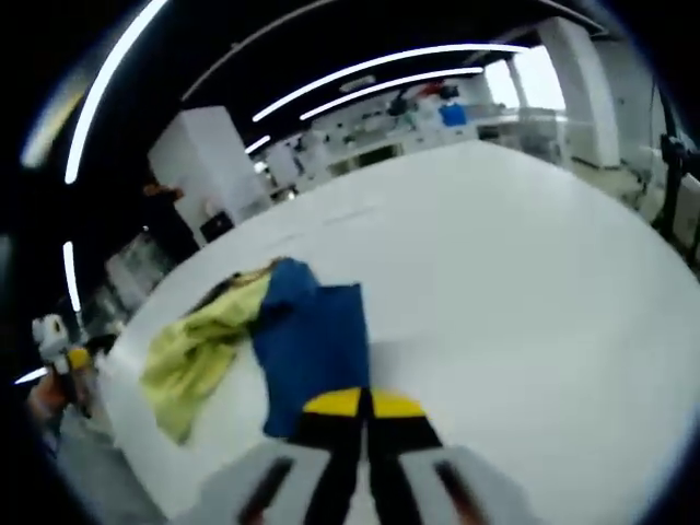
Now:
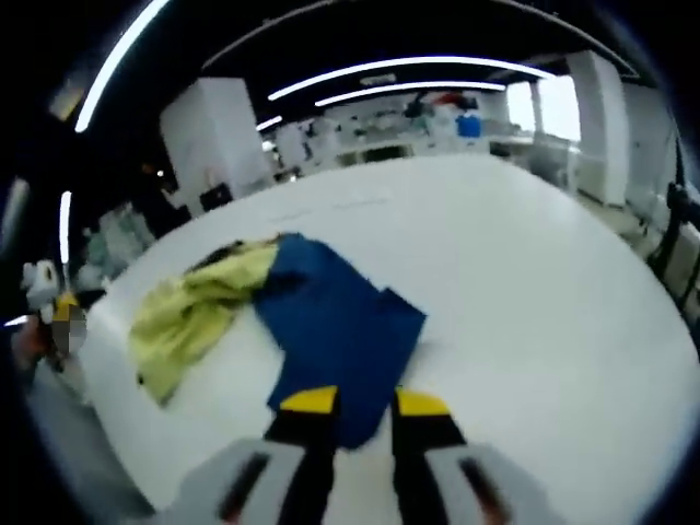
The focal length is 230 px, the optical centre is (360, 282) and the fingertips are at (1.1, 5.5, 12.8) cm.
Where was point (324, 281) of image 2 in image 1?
[311, 307]
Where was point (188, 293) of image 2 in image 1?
[189, 336]
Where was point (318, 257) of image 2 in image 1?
[305, 284]
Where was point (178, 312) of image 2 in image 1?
[182, 355]
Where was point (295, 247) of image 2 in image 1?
[285, 276]
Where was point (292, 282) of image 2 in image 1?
[283, 311]
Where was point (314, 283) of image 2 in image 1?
[302, 310]
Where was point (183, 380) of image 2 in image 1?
[195, 417]
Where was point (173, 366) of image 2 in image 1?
[184, 407]
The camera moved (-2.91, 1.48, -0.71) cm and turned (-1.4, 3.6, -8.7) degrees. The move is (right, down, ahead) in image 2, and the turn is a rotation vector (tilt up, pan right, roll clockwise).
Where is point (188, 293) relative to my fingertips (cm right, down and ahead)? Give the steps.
Match in image 1: (189, 336)
Lens distortion: too large to triangulate
Depth ≈ 21.9 cm
Right of the camera ≈ -20.5 cm
Down from the camera ≈ 1.3 cm
From the fingertips = (right, down, depth) − fingertips = (-20.5, 1.3, 21.9) − (1.1, 5.5, 12.8) = (-21.6, -4.2, 9.1) cm
Between the fingers? no
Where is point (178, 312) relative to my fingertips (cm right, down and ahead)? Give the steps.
Match in image 1: (182, 355)
Lens distortion: too large to triangulate
Depth ≈ 20.3 cm
Right of the camera ≈ -20.9 cm
Down from the camera ≈ 3.4 cm
From the fingertips = (right, down, depth) − fingertips = (-20.9, 3.4, 20.3) − (1.1, 5.5, 12.8) = (-22.0, -2.1, 7.5) cm
Between the fingers? no
